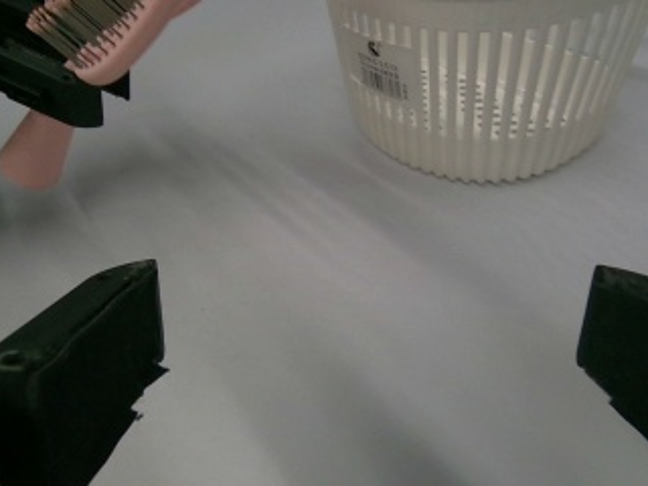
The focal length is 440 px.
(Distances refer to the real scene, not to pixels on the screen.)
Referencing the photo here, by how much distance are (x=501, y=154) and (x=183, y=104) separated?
24.6 centimetres

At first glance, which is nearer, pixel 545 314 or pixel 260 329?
pixel 545 314

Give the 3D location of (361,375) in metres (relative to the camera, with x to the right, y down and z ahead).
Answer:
(0.015, 0.053, 0.175)

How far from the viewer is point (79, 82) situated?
0.179 metres

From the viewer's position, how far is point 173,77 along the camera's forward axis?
0.377 m

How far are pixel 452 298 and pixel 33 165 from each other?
0.219 meters

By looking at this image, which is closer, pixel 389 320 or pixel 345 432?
pixel 345 432

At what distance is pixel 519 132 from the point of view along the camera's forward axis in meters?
0.197

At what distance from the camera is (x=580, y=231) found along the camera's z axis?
0.645 feet

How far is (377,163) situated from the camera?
25.3cm

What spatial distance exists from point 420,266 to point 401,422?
0.231 feet

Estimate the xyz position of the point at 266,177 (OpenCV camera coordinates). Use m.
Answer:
(-0.035, -0.039, 0.265)

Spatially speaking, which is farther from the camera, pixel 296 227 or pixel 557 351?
pixel 296 227

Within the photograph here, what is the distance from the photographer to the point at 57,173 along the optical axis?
239mm

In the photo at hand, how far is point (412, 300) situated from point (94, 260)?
0.589 ft

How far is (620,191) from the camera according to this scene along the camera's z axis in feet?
0.677

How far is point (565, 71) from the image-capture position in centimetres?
17.9

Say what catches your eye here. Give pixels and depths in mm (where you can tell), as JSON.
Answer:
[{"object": "brush", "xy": [90, 31]}, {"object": "basket", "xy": [495, 92], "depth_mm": 184}]
